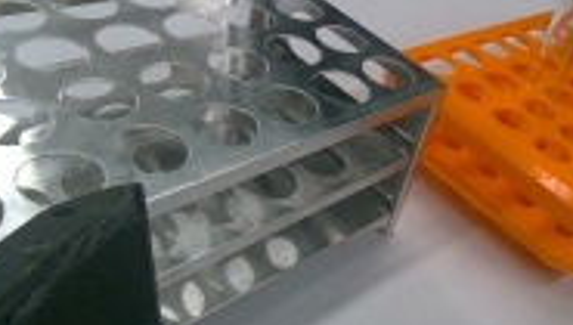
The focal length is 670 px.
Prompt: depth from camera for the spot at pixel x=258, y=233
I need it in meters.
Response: 0.213 m

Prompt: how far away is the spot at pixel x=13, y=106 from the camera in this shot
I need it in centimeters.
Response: 18.4 cm

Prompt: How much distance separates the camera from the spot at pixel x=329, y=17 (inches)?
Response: 10.2 in

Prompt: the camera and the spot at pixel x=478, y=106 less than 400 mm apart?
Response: yes

